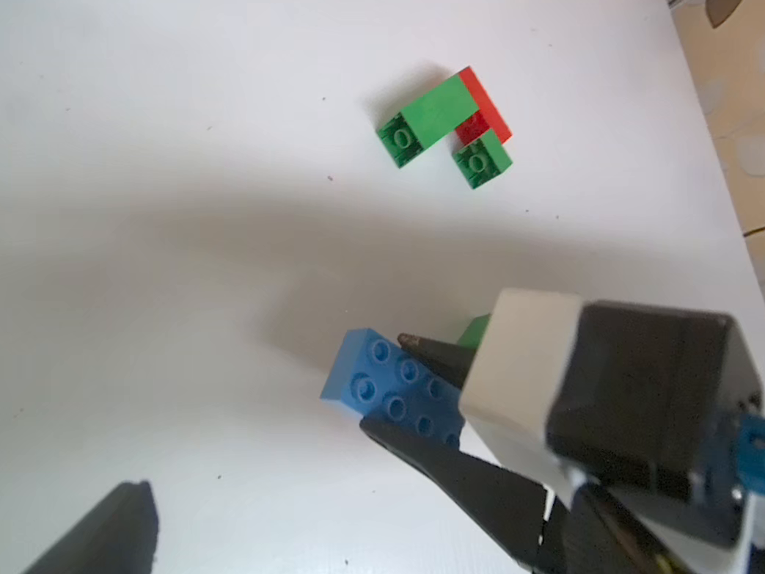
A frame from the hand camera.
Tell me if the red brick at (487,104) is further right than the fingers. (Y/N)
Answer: Y.
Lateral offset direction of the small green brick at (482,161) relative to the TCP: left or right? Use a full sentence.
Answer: To line up with the small green brick at (482,161), the gripper must shift right.
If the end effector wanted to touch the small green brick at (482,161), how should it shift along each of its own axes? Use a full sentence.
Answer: Move the gripper 0.092 m to the right, 0.036 m down and 0.295 m forward.
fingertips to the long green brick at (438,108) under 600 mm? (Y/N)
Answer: Y.
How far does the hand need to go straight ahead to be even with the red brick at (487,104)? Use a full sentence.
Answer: Only counting the approach direction, the red brick at (487,104) is forward of the fingertip plane by 0.322 m.
